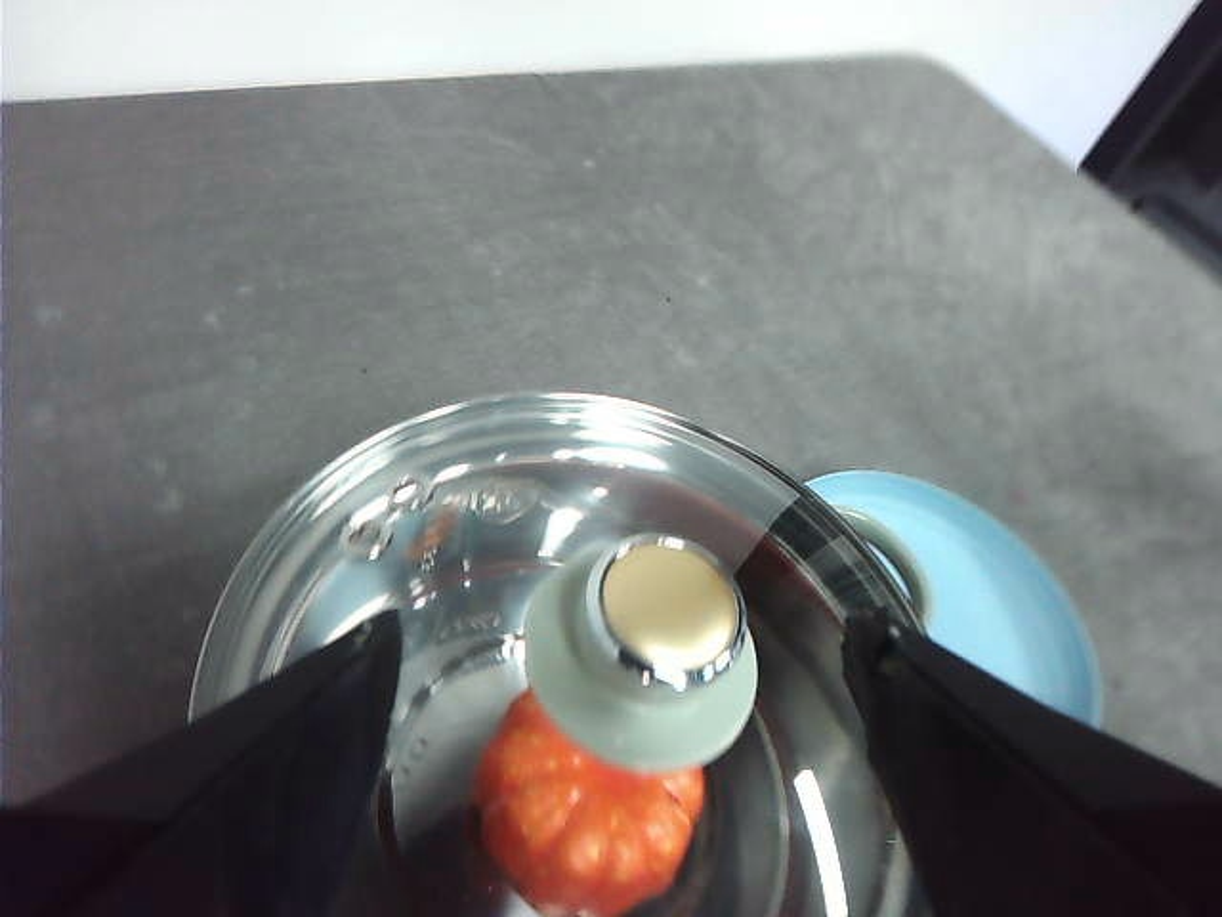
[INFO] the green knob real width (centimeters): 6.4
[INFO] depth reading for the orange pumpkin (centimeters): 26.2
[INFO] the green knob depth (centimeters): 22.7
